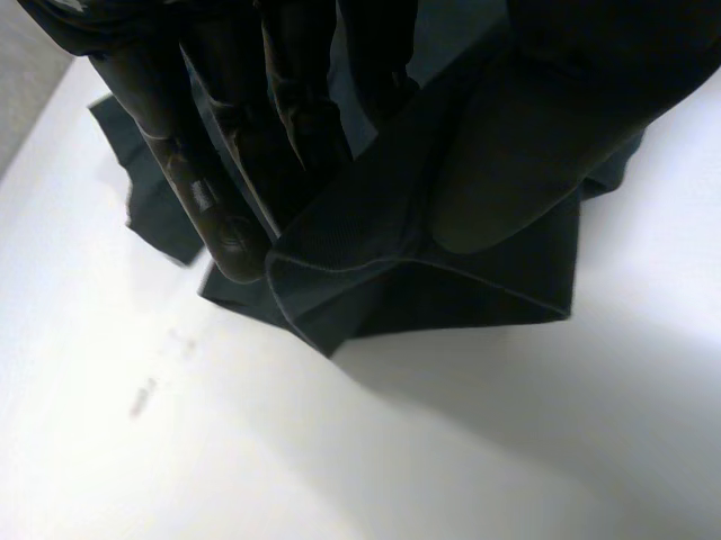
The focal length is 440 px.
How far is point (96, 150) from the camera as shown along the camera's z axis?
558mm

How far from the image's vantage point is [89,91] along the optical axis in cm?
59.6

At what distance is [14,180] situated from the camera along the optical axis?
61.8cm

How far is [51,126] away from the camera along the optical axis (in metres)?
0.617

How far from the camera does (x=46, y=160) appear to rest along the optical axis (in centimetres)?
60.2

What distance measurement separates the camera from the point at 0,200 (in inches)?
24.03

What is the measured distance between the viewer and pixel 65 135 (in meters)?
0.584
